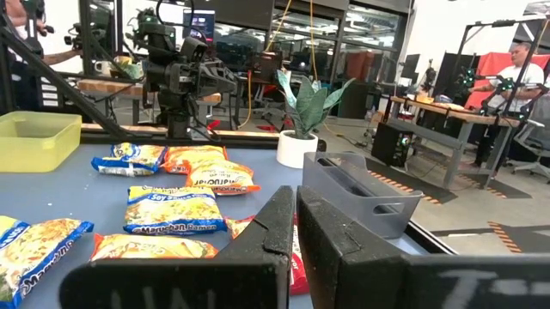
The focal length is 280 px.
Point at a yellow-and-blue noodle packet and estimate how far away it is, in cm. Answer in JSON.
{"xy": [176, 211], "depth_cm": 37.8}
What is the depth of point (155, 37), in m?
0.59
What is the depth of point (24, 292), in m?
0.24
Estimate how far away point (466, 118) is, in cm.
273.6
